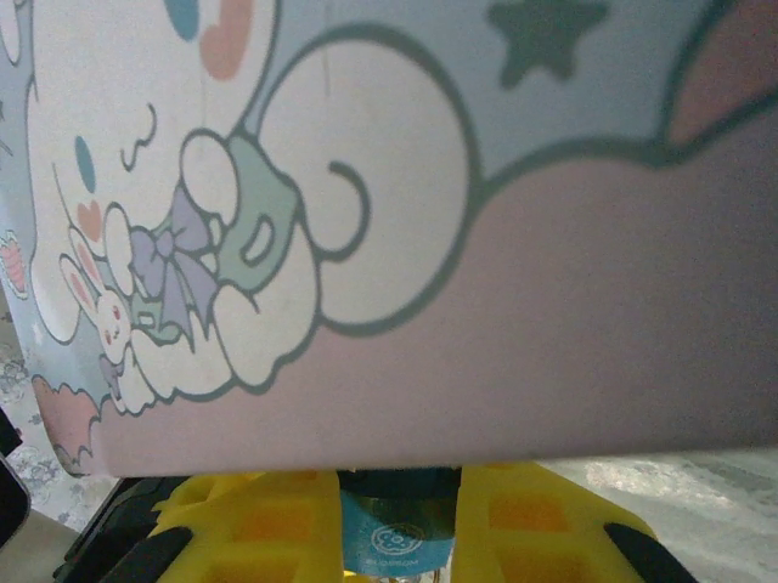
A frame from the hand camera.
Input: What is the separation between the fingertips and the small blue padlock near [396, 535]? I need it in centimeters. Digits only.
Output: 1.2
